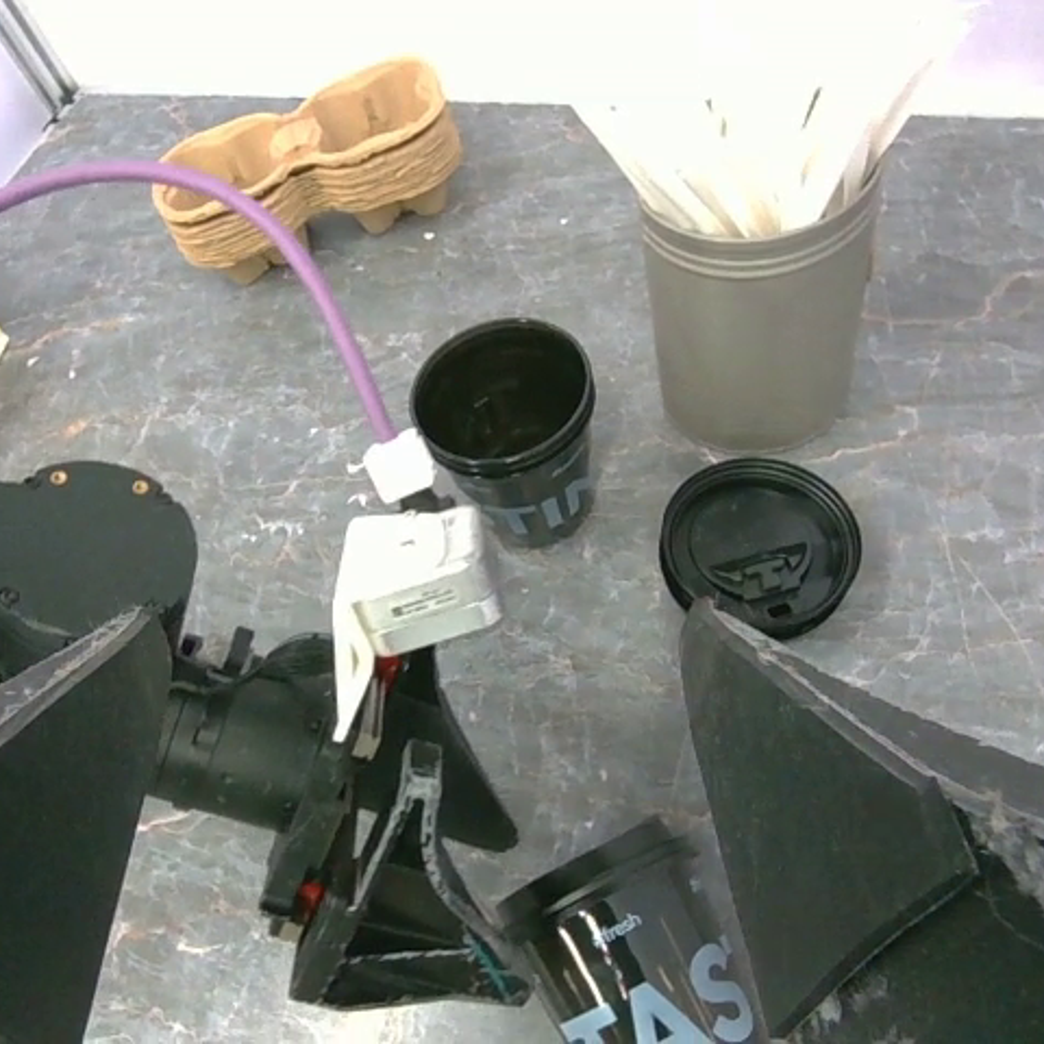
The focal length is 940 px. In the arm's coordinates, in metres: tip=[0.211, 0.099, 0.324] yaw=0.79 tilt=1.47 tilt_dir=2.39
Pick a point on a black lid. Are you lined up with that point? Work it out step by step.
Black lid: at (588, 879)
Spot straight below the gripper: (605, 911)
Gap right in the picture: about -0.005 m
Gap up in the picture: about 0.012 m
Picture right, in the arm's axes = (cos(yaw), sin(yaw)) = (cos(0.79), sin(0.79)) = (0.704, 0.710)
Picture up, in the arm's axes = (-sin(yaw), cos(yaw)) = (-0.710, 0.704)
Move = gap right * picture right + gap up * picture up = -0.005 * (0.704, 0.710) + 0.012 * (-0.710, 0.704) = (-0.012, 0.005) m
Target = tip + move = (0.211, 0.099) + (-0.012, 0.005) = (0.199, 0.104) m
Length of the move = sqrt((-0.012)^2 + 0.005^2) = 0.013 m
Lined up (within 0.02 m)? 0.013 < 0.02, so yes
